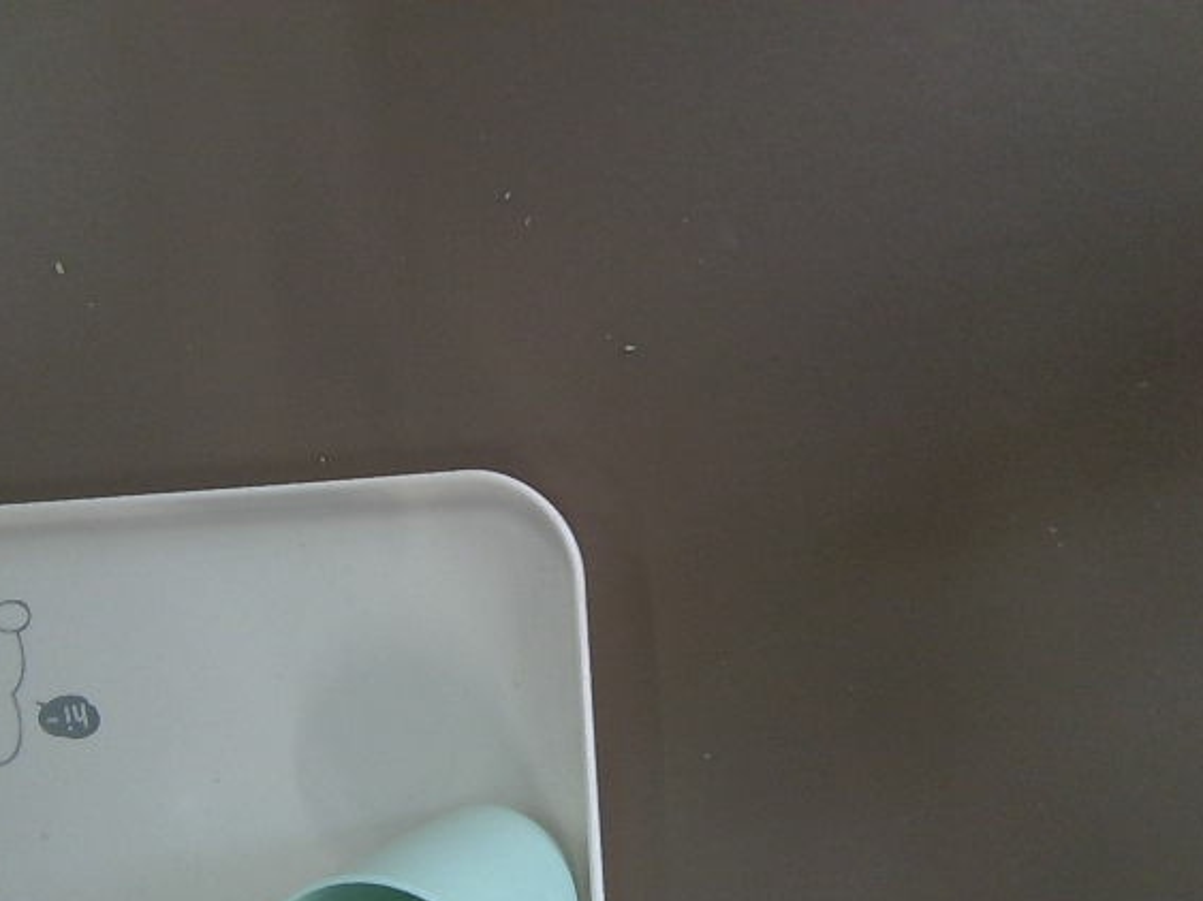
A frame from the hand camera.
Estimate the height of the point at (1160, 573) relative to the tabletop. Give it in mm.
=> 0mm.
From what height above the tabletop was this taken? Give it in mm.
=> 288mm.
